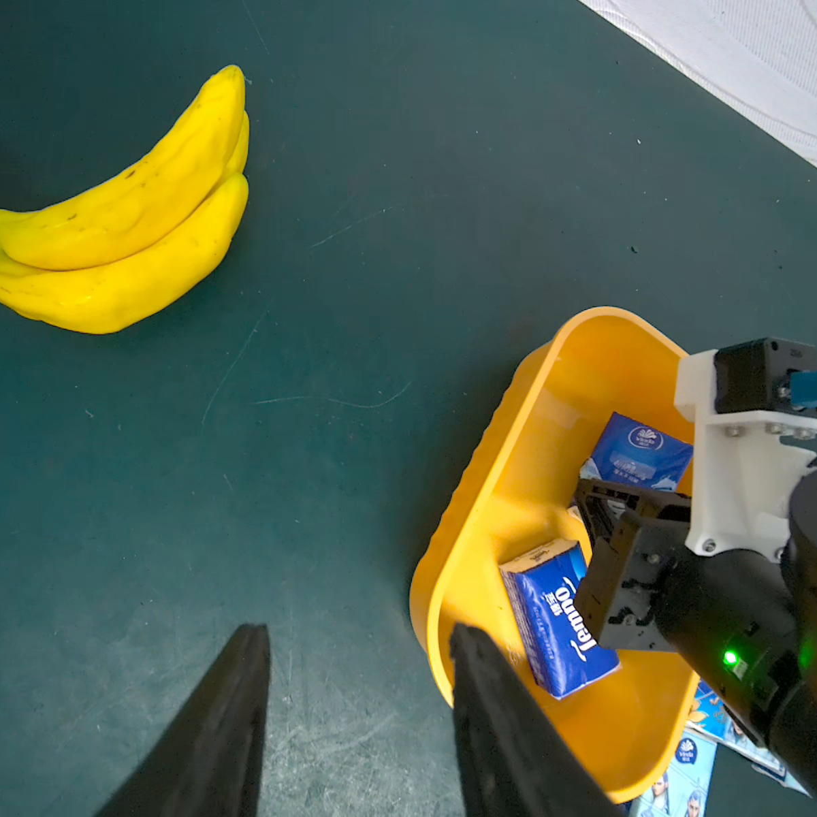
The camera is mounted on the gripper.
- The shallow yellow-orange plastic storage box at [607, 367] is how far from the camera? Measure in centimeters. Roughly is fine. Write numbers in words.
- Thirty-three centimetres
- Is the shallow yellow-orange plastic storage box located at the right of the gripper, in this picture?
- Yes
